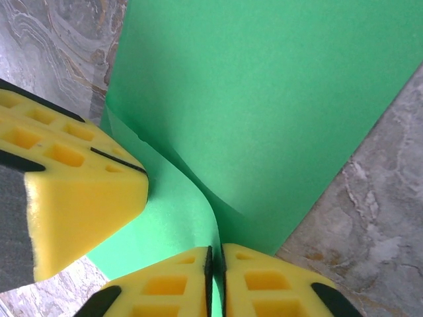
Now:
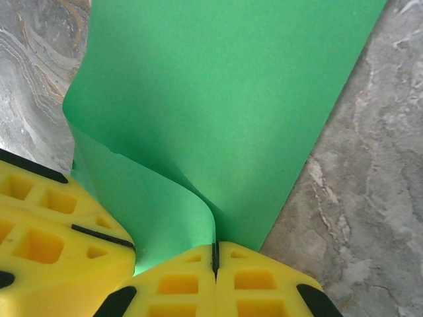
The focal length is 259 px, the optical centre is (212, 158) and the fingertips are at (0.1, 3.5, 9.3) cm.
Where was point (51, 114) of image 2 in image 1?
[73, 97]
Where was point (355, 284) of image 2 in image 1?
[382, 263]
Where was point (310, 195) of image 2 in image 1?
[337, 172]
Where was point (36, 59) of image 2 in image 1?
[60, 42]
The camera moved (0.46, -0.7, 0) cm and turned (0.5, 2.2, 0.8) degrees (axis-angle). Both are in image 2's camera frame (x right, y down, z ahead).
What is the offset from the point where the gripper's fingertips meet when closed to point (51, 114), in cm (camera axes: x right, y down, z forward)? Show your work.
Same point in image 1: (73, 97)
Lens distortion: small
With the camera's turn undone = (73, 97) rotated by (-0.5, -2.2, -0.8) degrees = (59, 100)
Parallax in y = 100 - 114 = -14 px
Pixels from centre = 100 - 158 = -58 px
Depth = (focal length * move down - pixels from centre * move ahead) / parallax = (259 * (-0.7) - (-58) * 0) / (-14) = (-181.3 - 0) / (-14) = -181.3 / (-14) = 13.0 cm
Right of the camera = (x - centre x) * depth / focal length = (51 - 212) * 13.0 / 259 = -8.1 cm
Down from the camera = (y - centre y) * depth / focal length = (114 - 158) * 13.0 / 259 = -2.2 cm
From the fingertips = (right, down, depth) - fingertips = (-8.1, -2.2, 13.0) - (0.1, 3.5, 9.3) = (-8.2, -5.7, 3.7) cm
Between the fingers? no
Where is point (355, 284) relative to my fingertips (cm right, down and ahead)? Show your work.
Same point in image 1: (382, 263)
Lens distortion: small
With the camera's turn undone = (382, 263) rotated by (-0.5, -2.2, -0.8) degrees = (370, 261)
Parallax in y = 261 - 284 = -23 px
Pixels from centre = 261 - 158 = 103 px
Depth = (focal length * move down - pixels from centre * move ahead) / parallax = (259 * (-0.7) - 103 * 0) / (-23) = (-181.3 - 0) / (-23) = -181.3 / (-23) = 7.9 cm
Right of the camera = (x - centre x) * depth / focal length = (355 - 212) * 7.9 / 259 = 4.4 cm
Down from the camera = (y - centre y) * depth / focal length = (284 - 158) * 7.9 / 259 = 3.8 cm
From the fingertips = (right, down, depth) - fingertips = (4.4, 3.8, 7.9) - (0.1, 3.5, 9.3) = (4.3, 0.3, -1.4) cm
Between the fingers? maybe
